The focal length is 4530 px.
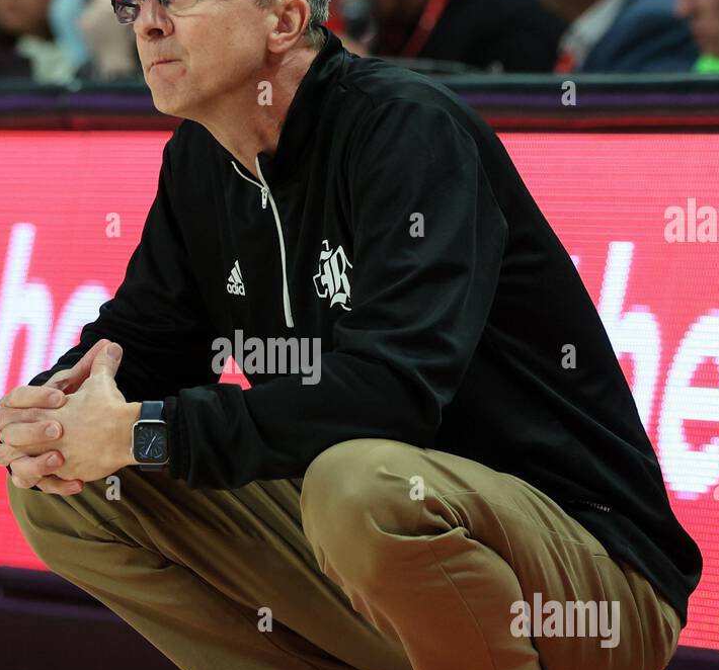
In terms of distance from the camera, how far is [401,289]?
6.21m

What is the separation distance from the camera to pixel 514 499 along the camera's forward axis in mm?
6378

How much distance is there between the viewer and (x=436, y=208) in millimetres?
6304

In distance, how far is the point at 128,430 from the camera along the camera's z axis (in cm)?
635

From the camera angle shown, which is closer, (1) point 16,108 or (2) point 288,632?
(2) point 288,632

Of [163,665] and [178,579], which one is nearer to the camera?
[178,579]

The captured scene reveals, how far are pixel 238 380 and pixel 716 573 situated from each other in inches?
58.0

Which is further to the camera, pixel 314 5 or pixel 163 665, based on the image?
pixel 163 665

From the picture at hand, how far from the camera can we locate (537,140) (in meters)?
9.38

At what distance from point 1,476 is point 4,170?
0.81 m

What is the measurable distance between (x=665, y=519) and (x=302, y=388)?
2.66 ft

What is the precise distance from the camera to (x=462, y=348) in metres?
6.22

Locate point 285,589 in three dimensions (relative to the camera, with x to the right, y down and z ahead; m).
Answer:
(-0.11, 0.39, 6.94)

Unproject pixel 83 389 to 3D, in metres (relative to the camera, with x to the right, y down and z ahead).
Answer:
(-0.40, 0.08, 6.48)

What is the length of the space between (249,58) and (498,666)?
1004mm

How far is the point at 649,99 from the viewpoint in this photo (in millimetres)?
9085

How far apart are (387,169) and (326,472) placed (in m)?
0.47

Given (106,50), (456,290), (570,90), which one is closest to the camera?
(456,290)

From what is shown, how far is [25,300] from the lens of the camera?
1063 centimetres

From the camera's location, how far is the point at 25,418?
6518mm

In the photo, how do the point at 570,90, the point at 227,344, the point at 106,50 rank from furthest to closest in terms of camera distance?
the point at 106,50 → the point at 570,90 → the point at 227,344

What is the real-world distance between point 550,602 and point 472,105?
3265 millimetres

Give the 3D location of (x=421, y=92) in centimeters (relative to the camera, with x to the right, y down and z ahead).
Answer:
(9, -35, 652)
